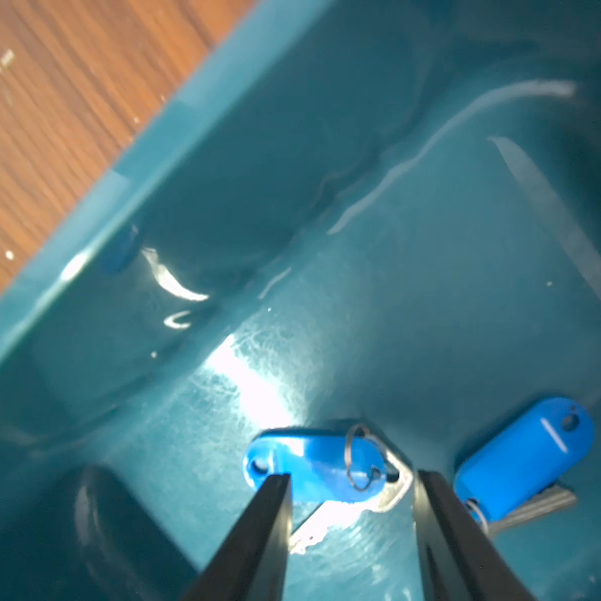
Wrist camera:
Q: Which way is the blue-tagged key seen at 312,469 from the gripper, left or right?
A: Left
